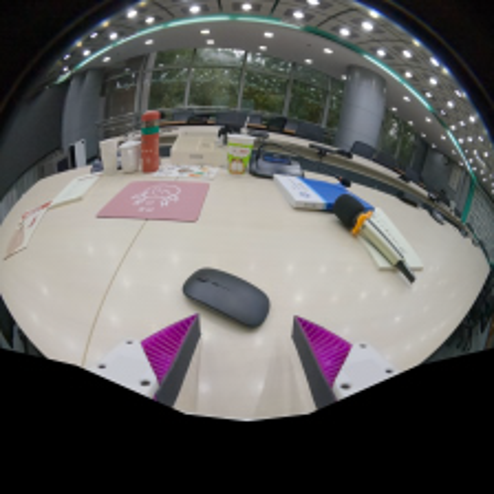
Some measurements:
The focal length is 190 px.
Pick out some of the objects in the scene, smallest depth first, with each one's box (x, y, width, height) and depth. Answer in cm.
black computer mouse: [183, 269, 86, 57]; 22.5 cm
black microphone: [333, 194, 82, 88]; 39.9 cm
pink mouse pad: [97, 181, 113, 42]; 42.1 cm
white paper cup: [99, 139, 20, 35]; 48.7 cm
blue and white book: [273, 174, 102, 38]; 49.9 cm
white mug: [119, 141, 22, 31]; 50.8 cm
green snack cup: [227, 135, 29, 39]; 53.6 cm
red bottle: [141, 110, 20, 62]; 55.5 cm

